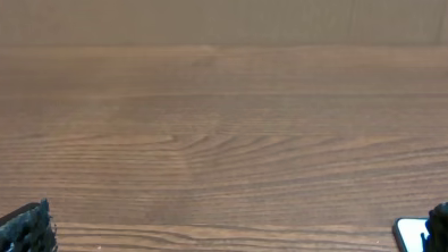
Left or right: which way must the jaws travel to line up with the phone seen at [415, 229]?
right
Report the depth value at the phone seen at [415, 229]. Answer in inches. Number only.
3.5
